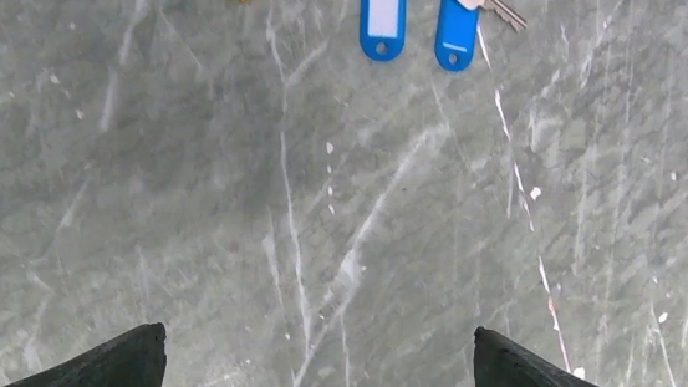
What's the fingertip-to-target distance if the target is the blue tag at pixel <381, 31> in metres?
Answer: Approx. 0.175 meters
